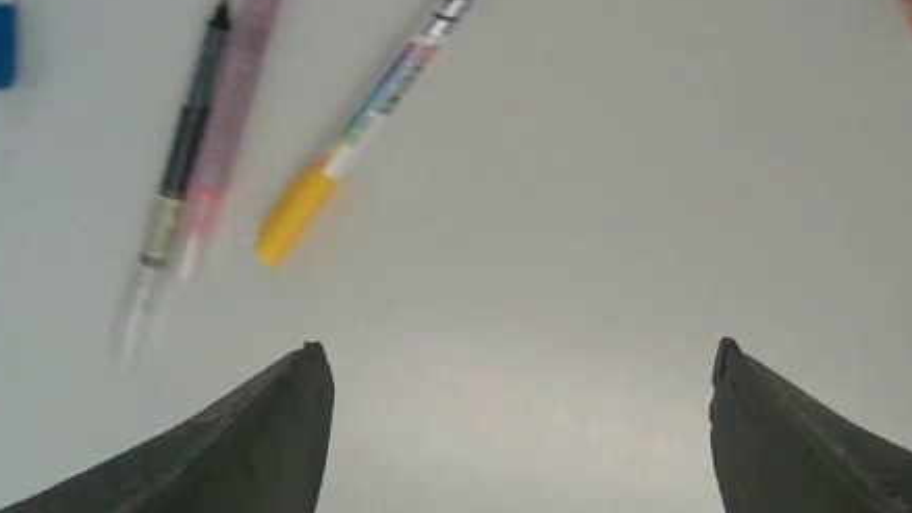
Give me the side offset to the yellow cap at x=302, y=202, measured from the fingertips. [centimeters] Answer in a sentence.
To line the gripper up with the yellow cap at x=302, y=202, it needs to move 7.8 cm left.

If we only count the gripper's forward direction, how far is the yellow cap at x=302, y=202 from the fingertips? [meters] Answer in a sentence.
To be level with the yellow cap at x=302, y=202, the gripper must still advance 0.137 m.

